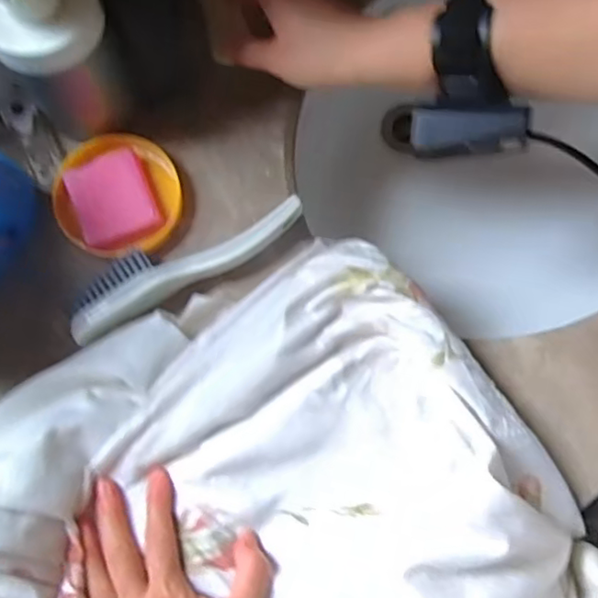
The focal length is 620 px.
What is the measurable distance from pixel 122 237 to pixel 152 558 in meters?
0.236

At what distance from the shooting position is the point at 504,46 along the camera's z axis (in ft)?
1.166

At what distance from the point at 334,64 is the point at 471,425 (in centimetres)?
26.3

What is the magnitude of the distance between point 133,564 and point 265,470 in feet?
0.340

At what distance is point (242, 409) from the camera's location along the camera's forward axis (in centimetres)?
43.8

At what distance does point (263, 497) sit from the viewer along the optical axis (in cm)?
43.2

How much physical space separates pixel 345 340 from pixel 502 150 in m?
0.171

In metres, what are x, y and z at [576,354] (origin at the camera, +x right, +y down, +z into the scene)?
(0.217, 0.043, 0.484)

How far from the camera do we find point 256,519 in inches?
16.91

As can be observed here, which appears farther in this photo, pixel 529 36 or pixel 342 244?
pixel 342 244

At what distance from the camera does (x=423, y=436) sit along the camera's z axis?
1.437ft

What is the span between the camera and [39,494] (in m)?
0.398

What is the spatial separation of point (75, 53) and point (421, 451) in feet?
1.169

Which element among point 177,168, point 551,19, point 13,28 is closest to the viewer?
point 551,19

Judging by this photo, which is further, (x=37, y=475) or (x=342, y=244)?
(x=342, y=244)

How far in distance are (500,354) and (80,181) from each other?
0.358 meters

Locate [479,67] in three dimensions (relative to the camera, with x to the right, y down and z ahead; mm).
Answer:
(107, -138, 368)

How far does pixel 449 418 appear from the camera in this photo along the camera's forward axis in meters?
0.435

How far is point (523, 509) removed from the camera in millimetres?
403

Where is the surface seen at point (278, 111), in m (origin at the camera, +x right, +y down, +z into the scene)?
(-0.018, -0.163, 0.539)

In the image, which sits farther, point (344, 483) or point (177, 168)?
point (177, 168)

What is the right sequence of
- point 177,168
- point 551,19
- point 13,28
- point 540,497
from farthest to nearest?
1. point 177,168
2. point 540,497
3. point 13,28
4. point 551,19

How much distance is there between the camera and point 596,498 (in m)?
0.469
